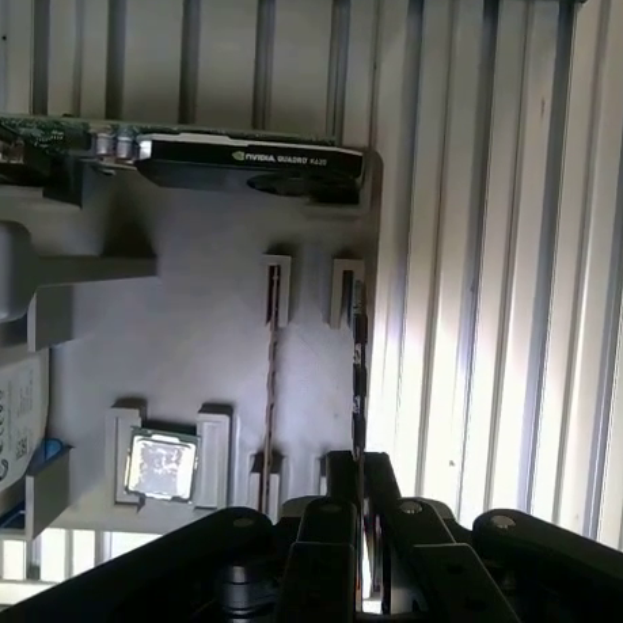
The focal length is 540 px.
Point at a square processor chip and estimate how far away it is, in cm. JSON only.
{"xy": [160, 463], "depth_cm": 28.0}
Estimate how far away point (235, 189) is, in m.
0.262
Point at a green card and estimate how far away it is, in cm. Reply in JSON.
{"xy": [200, 148], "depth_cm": 20.5}
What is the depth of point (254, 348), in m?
0.285
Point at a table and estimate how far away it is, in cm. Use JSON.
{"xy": [498, 243], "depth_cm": 28.9}
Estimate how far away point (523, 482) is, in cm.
30.3
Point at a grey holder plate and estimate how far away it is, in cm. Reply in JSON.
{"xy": [200, 367], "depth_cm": 28.6}
